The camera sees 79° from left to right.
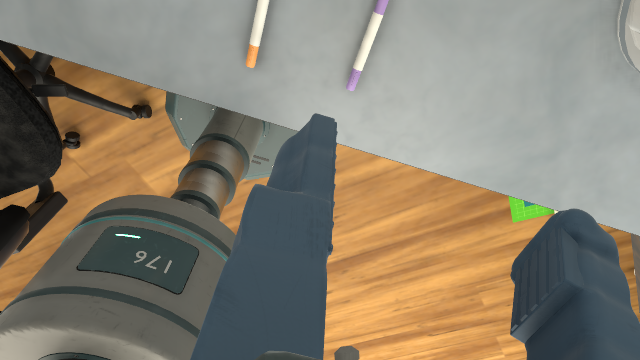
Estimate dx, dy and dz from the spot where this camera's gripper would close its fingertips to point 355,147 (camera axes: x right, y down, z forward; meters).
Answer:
(0.059, -0.047, 0.518)

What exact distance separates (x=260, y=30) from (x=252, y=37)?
0.051 ft

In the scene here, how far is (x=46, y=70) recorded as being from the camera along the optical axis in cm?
128.6

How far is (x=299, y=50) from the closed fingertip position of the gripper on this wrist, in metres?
0.47

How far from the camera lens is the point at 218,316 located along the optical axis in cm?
6.2

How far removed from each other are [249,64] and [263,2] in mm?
91

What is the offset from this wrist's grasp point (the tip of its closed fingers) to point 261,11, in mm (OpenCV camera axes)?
(-83, -224, 387)

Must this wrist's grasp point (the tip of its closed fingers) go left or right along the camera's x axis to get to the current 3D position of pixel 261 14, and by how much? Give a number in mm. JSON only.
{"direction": "left", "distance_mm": 84}

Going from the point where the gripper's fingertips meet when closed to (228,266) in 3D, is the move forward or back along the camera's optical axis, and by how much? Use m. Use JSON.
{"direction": "back", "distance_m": 0.079}

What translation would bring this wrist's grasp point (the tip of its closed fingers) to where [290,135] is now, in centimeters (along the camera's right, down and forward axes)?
(-10.0, -13.8, 113.9)

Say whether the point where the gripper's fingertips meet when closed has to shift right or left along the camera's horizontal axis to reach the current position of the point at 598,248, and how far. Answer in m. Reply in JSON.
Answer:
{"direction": "right", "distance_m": 0.087}

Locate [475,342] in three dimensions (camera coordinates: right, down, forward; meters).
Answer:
(0.886, 0.925, 2.212)

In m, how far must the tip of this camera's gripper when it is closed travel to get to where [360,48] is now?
0.45

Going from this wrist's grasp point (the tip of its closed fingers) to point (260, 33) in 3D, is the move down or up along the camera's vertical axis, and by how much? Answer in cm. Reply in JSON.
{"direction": "up", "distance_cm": 20.0}

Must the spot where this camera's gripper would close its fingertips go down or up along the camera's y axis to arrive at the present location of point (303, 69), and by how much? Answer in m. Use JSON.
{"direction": "up", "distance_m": 0.160}

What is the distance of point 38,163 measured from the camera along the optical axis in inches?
41.02

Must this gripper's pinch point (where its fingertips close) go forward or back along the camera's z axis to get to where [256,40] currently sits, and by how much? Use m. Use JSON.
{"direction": "forward", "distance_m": 0.410}

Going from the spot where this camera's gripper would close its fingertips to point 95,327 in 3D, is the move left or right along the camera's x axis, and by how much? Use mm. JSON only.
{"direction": "left", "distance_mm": 271}

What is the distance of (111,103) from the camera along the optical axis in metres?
1.36
